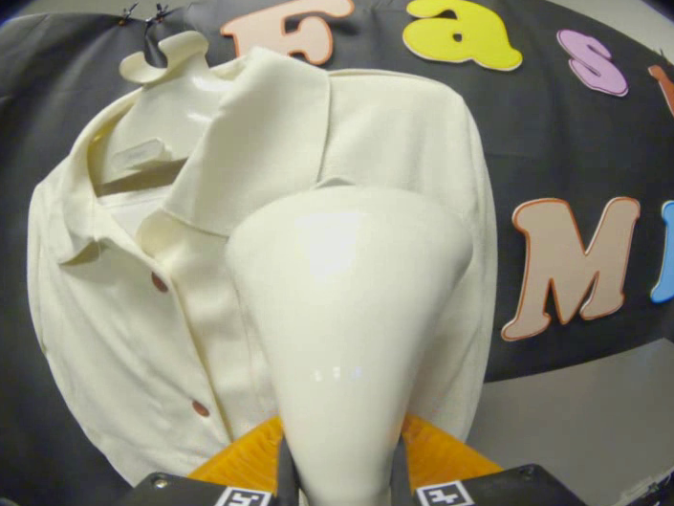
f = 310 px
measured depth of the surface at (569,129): 33 cm
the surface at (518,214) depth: 38 cm
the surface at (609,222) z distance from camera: 36 cm
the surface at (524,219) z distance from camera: 38 cm
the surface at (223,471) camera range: 7 cm
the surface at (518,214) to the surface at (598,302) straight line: 26 cm
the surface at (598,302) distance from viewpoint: 39 cm
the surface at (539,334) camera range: 42 cm
